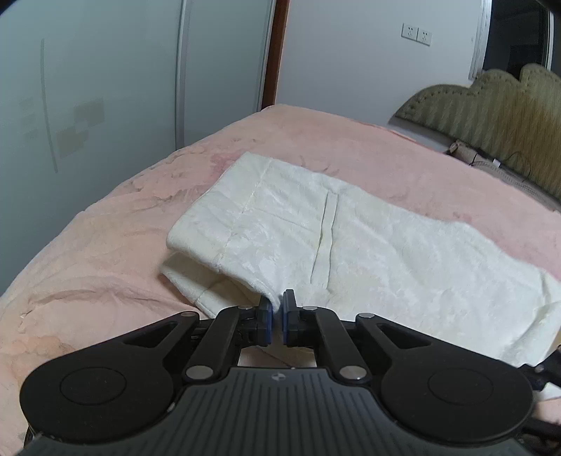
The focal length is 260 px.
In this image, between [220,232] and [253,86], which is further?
[253,86]

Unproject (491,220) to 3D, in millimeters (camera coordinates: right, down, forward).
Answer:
(387, -28, 364)

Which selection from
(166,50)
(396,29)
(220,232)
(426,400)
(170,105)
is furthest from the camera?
(396,29)

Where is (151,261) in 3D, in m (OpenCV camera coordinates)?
(-0.097, 0.019, 0.181)

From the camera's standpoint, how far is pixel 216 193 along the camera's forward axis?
0.737 feet

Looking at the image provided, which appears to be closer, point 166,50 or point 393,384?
point 393,384

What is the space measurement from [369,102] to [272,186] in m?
1.381

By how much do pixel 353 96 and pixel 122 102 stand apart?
124.6 centimetres

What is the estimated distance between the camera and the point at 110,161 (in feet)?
1.828

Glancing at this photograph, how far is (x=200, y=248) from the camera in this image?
0.544 ft

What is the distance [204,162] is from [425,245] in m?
0.272

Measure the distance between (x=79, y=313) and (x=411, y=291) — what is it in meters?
0.258

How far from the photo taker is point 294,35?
1.213 m

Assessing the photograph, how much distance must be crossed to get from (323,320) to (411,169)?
46.8 centimetres

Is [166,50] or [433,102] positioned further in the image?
[433,102]

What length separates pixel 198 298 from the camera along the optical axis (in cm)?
15.3

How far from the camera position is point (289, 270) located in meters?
0.185

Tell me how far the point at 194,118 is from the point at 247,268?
2.979 ft

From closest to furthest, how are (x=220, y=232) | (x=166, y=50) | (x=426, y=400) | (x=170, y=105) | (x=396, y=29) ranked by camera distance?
(x=426, y=400), (x=220, y=232), (x=166, y=50), (x=170, y=105), (x=396, y=29)

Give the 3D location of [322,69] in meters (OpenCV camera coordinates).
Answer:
(0.248, -0.967, 1.290)

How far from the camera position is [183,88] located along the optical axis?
74.9cm

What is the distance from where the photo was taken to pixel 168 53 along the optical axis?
58.9 centimetres

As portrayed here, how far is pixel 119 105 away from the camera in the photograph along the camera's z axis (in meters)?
0.515
